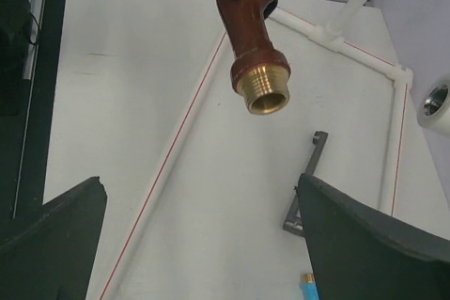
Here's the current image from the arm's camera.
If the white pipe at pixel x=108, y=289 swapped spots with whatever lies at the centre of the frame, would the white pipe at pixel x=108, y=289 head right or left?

Right.

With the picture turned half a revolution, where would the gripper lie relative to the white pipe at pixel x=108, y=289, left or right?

Left.

